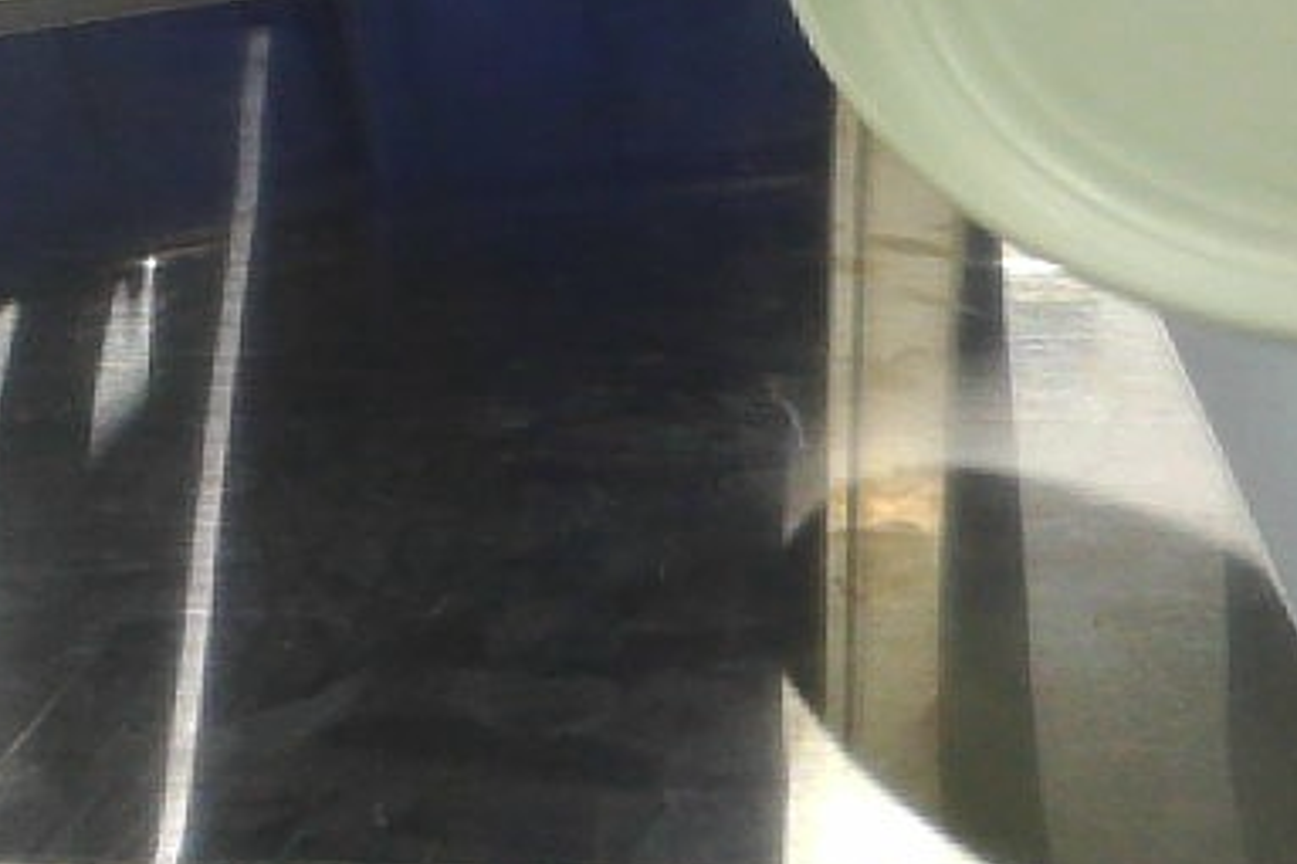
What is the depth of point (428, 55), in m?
0.865
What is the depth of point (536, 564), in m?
0.310
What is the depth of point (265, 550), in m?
0.314
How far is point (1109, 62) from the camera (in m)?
0.300
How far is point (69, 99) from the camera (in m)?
0.951
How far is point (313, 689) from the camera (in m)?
0.278
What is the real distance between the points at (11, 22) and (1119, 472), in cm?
66.9
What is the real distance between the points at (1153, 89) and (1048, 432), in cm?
8.6
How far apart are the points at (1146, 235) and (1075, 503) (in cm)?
7.0
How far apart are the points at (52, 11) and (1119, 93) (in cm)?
66.3
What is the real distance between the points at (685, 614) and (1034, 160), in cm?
10.1
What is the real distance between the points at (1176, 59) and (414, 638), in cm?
16.8
